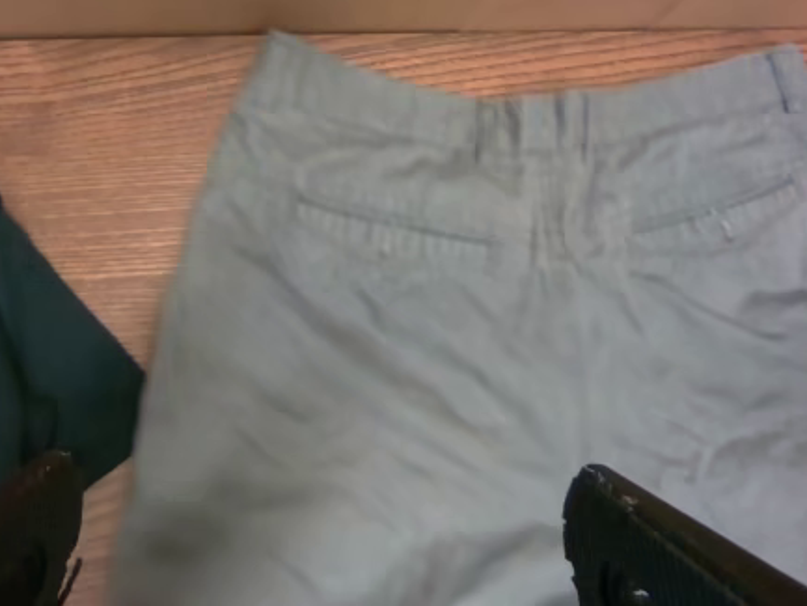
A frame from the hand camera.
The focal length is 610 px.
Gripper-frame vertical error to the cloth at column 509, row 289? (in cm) You'd move 11.8 cm down.
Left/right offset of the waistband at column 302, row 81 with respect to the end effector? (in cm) Roughly 1.8 cm left for the waistband at column 302, row 81.
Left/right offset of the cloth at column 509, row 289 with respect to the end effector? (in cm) Roughly 12.2 cm right for the cloth at column 509, row 289.
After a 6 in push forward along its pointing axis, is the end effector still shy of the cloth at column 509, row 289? yep
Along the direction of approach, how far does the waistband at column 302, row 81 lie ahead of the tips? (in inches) 14.4 in along the approach axis.
